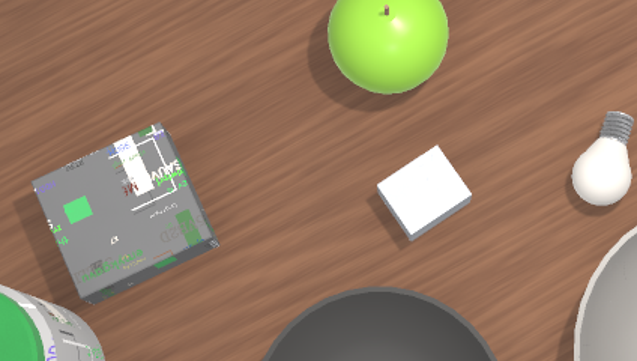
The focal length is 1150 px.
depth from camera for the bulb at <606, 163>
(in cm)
63.6 centimetres.
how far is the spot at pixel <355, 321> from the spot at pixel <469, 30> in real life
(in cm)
18.9 centimetres.
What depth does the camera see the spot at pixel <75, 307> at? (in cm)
67.6 centimetres.
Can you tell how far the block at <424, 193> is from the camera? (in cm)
65.1 centimetres.
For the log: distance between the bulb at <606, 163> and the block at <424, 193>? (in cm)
10.3 centimetres.
